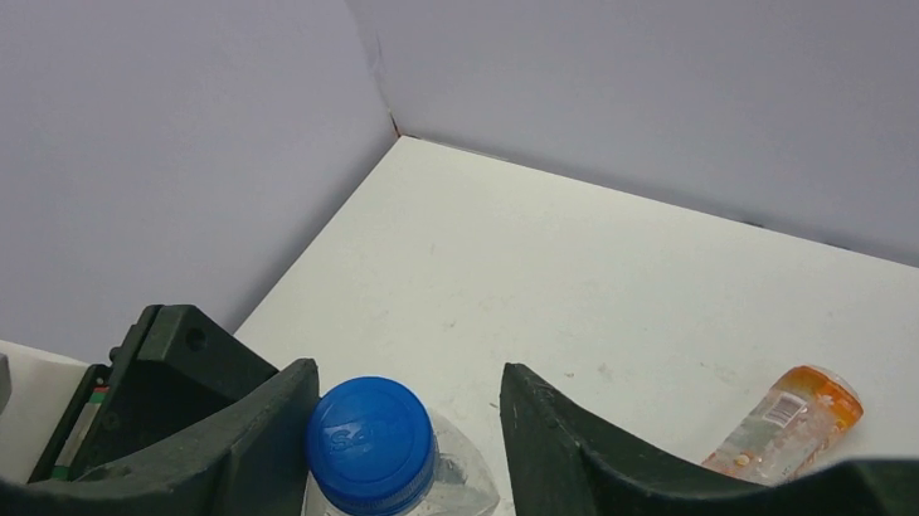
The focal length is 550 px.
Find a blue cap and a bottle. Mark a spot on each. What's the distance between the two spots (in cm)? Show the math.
Blue cap: at (369, 447), depth ≈ 12.2 cm
Bottle: at (810, 409), depth ≈ 47.9 cm
Gap across the image ≈ 36.3 cm
Depth gap = 47.9 - 12.2 = 35.7 cm
Distance = √(gap across the image² + depth gap²) = √(36.3² + 35.7²) = 50.9 cm
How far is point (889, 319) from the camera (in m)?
0.558
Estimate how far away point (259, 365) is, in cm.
19.4
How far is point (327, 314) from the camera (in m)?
0.768
